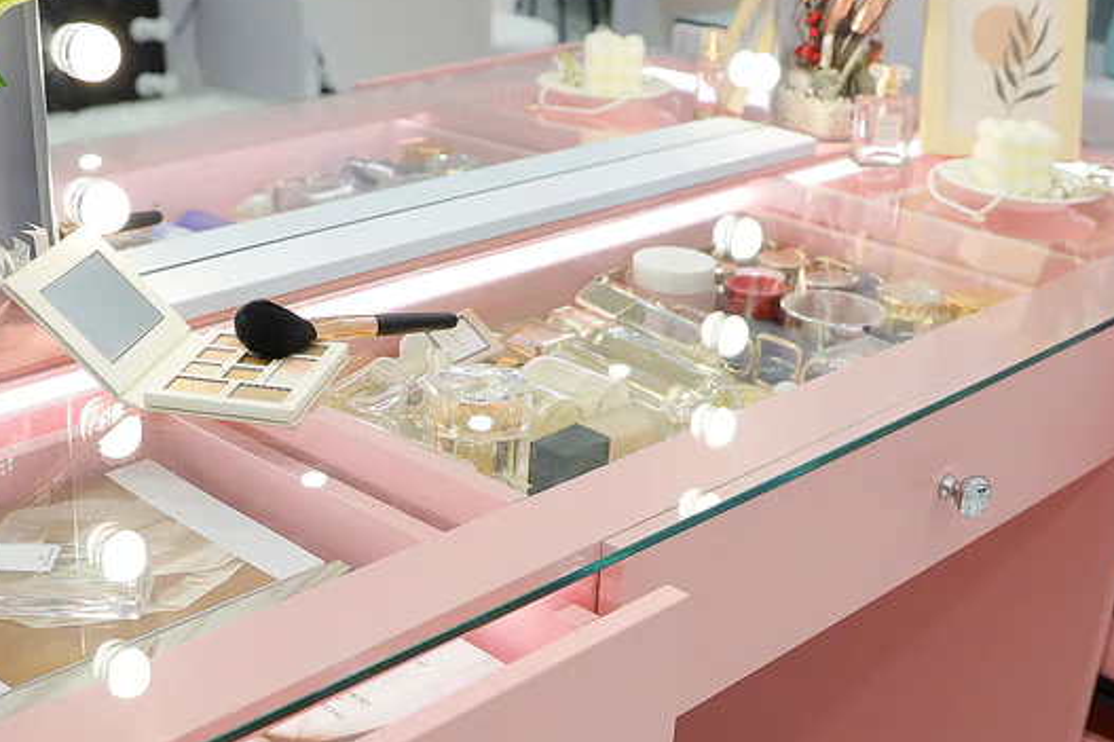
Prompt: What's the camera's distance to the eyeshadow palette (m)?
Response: 1.39 meters, roughly.

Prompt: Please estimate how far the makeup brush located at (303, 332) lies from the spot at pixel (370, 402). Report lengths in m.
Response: Roughly 0.06 meters.

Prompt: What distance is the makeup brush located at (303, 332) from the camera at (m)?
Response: The depth is 1.39 meters.

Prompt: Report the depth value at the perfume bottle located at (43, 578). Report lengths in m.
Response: I'd estimate 1.23 meters.

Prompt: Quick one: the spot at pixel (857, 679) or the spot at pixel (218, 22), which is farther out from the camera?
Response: It would be the spot at pixel (857, 679).

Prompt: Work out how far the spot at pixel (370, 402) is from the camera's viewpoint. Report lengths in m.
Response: I'd estimate 1.38 meters.

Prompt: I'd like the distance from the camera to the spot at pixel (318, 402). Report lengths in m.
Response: I'd say 1.36 meters.

